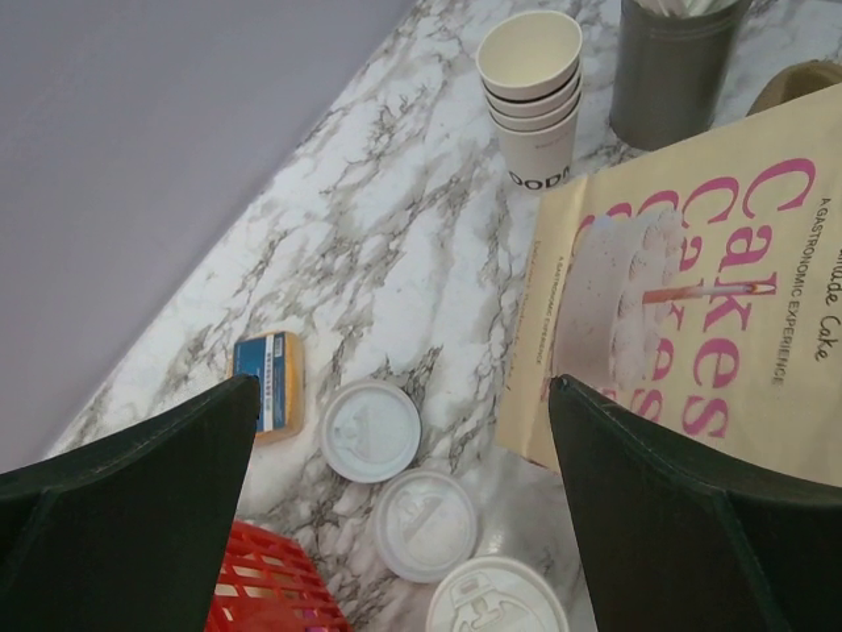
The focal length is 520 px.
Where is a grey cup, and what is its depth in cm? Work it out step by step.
Position in the image: (671, 66)
Opposite edges: (616, 66), (723, 78)
Size in the image = sqrt((723 - 616)^2 + (78 - 66)^2) = 108 px
True size: about 9.7 cm
Depth = focal length * true size / size in the image = 520 * 9.7 / 108 = 46.7 cm
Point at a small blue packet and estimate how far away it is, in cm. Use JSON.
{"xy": [270, 383], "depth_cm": 50.8}
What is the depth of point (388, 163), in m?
0.630
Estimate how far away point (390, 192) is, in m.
0.611
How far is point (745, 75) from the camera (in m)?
0.553
